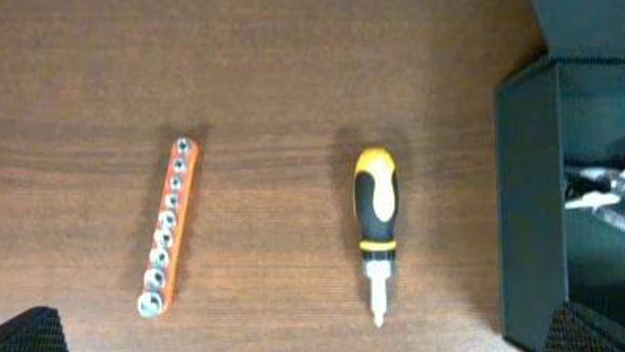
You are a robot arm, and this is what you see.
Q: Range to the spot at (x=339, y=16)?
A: about 14.9 inches
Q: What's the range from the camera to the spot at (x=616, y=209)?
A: about 14.6 inches
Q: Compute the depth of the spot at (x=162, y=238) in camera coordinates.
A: about 13.6 inches
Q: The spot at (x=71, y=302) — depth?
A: about 14.0 inches
